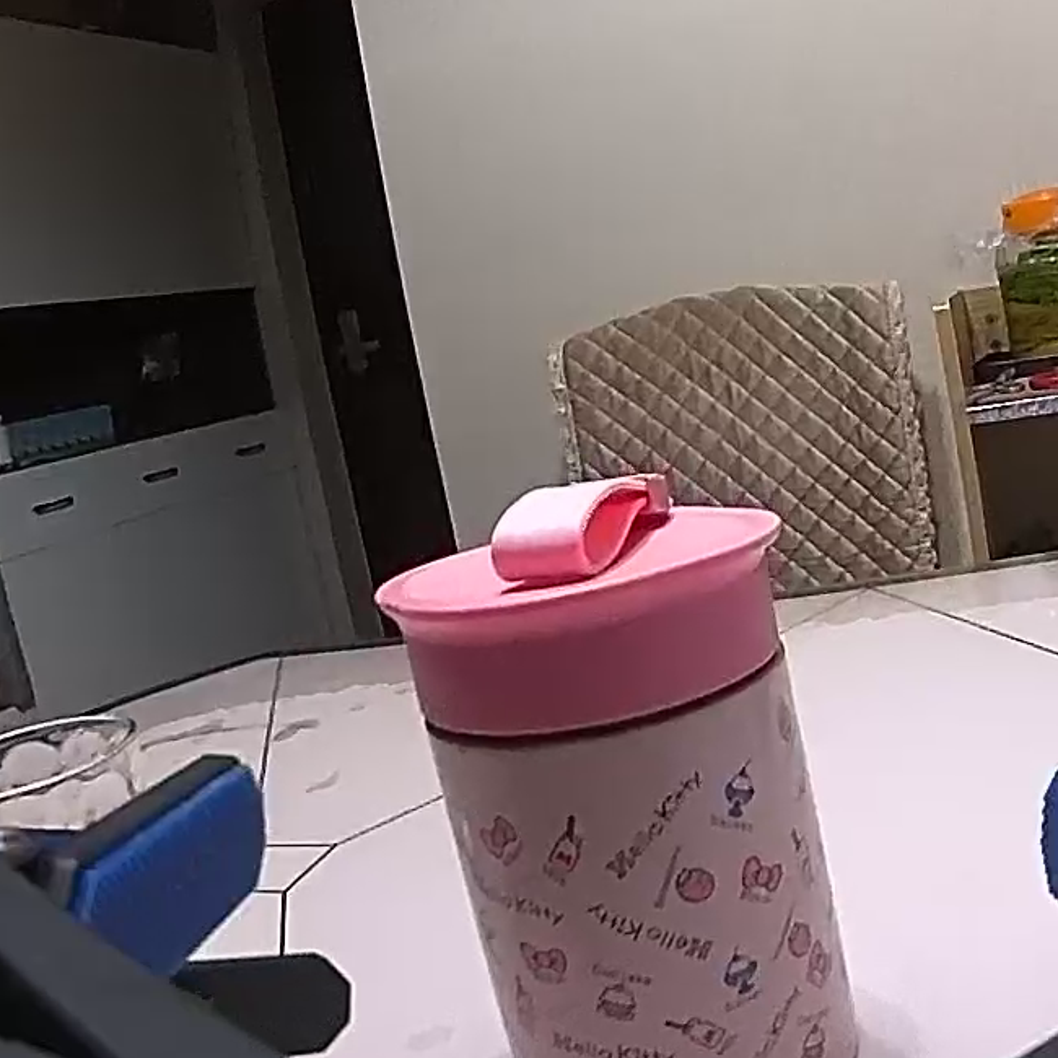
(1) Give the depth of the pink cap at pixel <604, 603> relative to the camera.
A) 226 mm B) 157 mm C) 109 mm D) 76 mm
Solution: A
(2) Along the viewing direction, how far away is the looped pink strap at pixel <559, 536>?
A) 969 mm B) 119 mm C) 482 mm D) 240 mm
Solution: D
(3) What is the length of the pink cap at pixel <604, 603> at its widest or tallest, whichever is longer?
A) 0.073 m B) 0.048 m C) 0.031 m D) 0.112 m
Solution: A
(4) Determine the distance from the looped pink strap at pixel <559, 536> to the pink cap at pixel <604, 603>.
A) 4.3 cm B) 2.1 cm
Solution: B
